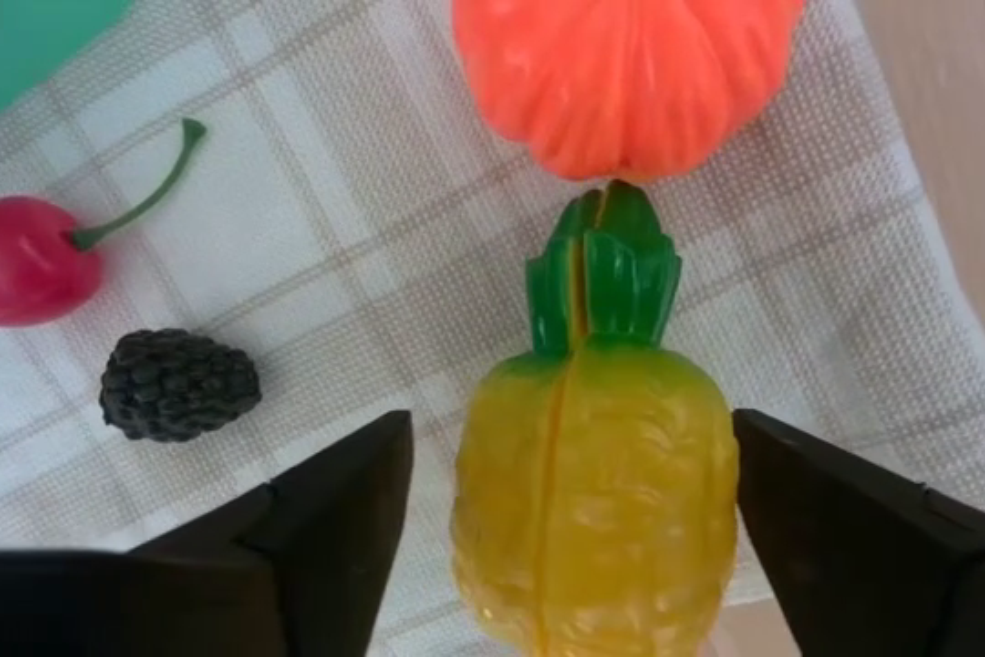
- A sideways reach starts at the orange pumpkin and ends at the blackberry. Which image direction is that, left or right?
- left
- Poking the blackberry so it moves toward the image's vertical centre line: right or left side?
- left
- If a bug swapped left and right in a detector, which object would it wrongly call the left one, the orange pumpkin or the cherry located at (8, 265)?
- the orange pumpkin
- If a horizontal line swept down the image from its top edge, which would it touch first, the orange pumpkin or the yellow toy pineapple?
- the orange pumpkin
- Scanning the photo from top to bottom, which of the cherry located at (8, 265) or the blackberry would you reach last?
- the blackberry
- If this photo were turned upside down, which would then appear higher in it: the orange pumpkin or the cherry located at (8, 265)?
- the cherry
